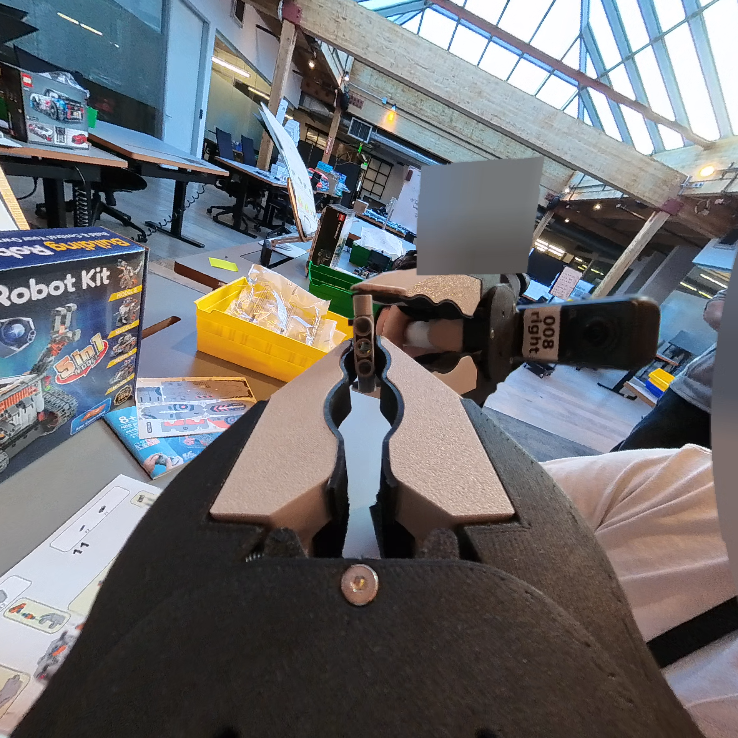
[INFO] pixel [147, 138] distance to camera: 261 cm.
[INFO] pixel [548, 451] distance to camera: 235 cm.
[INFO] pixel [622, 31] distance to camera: 466 cm.
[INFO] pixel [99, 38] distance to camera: 372 cm.
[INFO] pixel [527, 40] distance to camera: 499 cm.
